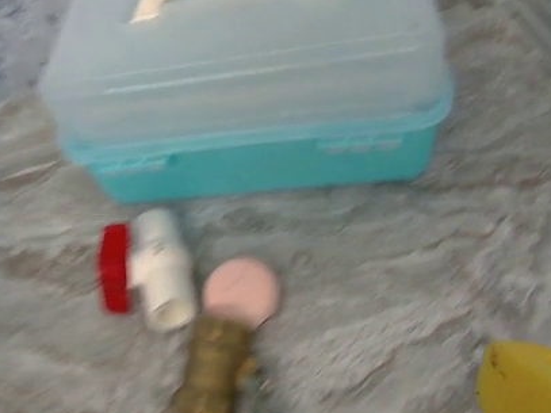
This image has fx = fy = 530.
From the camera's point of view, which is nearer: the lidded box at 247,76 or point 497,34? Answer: lidded box at 247,76
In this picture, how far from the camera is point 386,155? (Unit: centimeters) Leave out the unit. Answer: 36.0
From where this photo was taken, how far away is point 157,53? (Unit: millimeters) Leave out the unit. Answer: 326
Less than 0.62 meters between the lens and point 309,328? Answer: Yes.
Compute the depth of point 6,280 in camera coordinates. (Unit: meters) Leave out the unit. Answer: 0.395
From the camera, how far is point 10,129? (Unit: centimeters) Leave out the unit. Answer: 49.3
